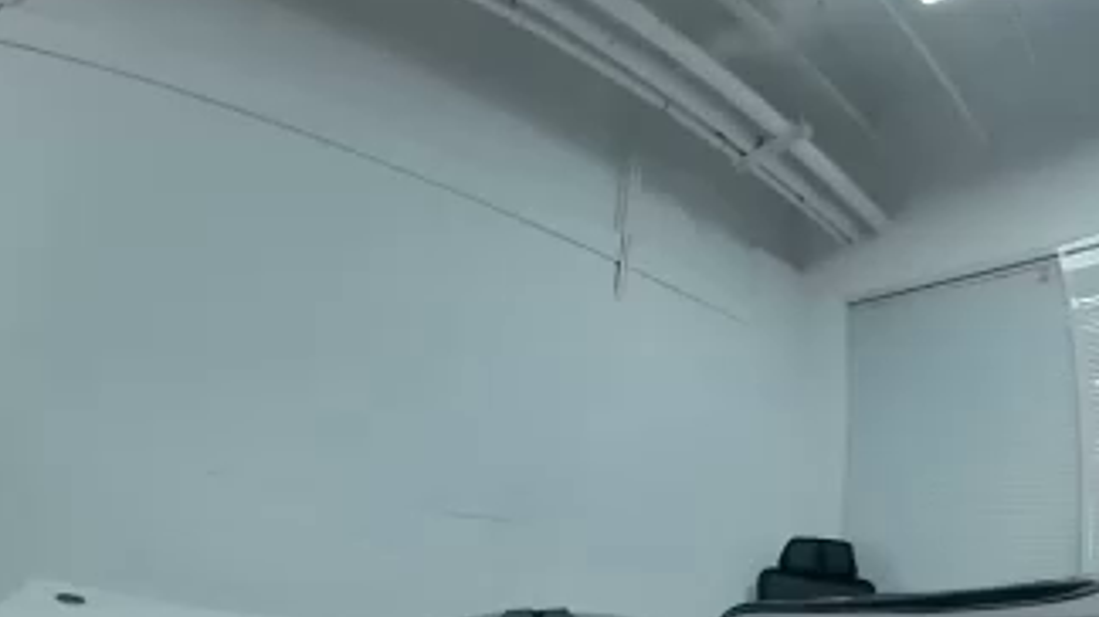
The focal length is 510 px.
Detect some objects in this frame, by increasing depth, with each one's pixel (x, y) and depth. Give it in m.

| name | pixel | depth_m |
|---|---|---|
| white window blind | [965, 462] | 1.866 |
| black office chair | [808, 567] | 2.094 |

